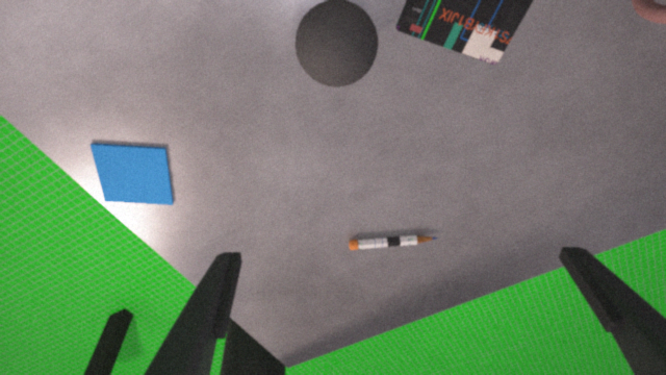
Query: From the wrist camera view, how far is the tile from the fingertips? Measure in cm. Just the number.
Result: 30.3
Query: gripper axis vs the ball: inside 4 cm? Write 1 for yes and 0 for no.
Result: 1
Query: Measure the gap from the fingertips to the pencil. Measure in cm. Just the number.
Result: 29.4
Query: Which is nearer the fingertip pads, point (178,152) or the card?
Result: card
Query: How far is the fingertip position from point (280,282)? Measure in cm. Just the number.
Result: 34.7
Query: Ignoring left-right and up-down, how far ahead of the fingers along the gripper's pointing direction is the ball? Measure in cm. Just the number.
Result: 16.7
